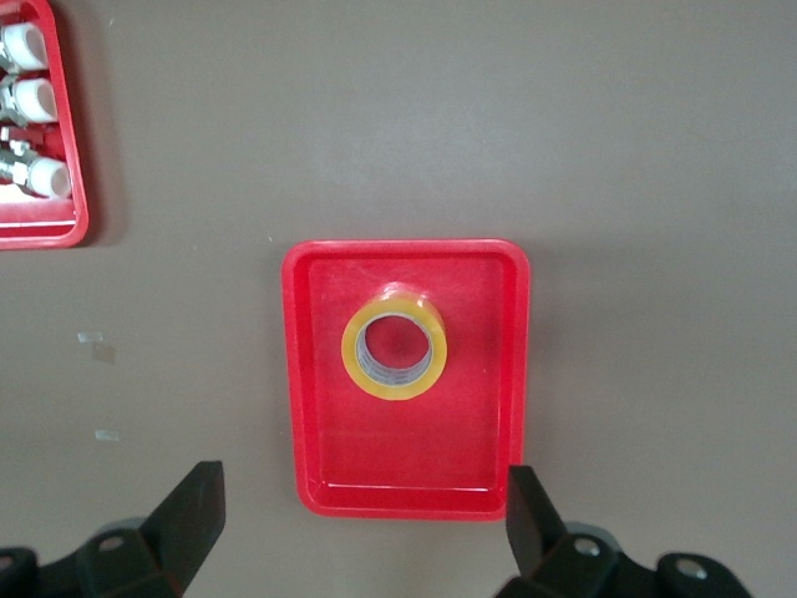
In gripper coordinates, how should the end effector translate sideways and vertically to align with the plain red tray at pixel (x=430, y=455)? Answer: Go 49 millimetres to the right and 176 millimetres down.
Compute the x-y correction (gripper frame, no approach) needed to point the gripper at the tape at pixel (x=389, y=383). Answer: Aligning the claw with the tape at pixel (x=389, y=383) in the gripper's own frame takes 1 millimetre to the right and 70 millimetres down.
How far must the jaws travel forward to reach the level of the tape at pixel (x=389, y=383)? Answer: It's 352 millimetres.
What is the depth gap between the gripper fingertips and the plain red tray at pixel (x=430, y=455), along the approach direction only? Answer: Close to 404 millimetres.
